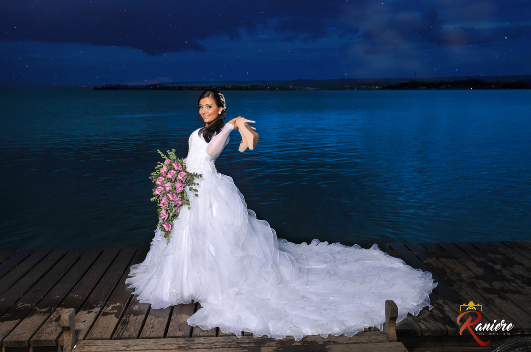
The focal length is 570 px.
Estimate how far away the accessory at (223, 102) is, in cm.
416.6
